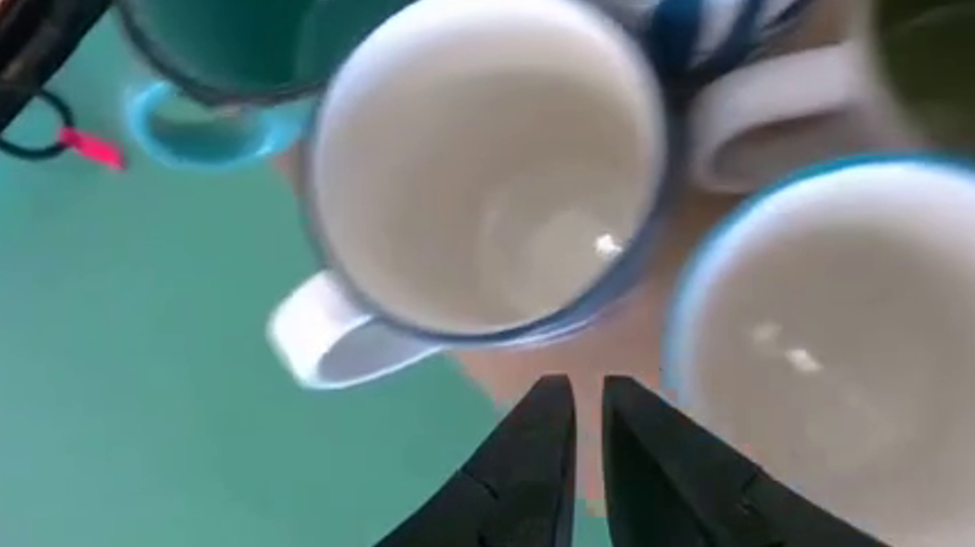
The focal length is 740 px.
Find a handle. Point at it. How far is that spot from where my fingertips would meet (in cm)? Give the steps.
Where the fingertips would meet: pixel (588, 406), depth ≈ 11.0 cm
Handle: pixel (799, 85), depth ≈ 18.0 cm
Ahead = object depth - fingertip depth = 18.0 - 11.0 = 7.0 cm
Right of the fingertips ≈ 5.8 cm
Down from the fingertips ≈ -6.6 cm
Total distance = √(ahead² + right² + down²) = √(7.0² + 5.8² + (-6.6)²) = 11.2 cm
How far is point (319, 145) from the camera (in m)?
0.188
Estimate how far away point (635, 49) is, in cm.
17.6
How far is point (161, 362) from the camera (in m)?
0.476
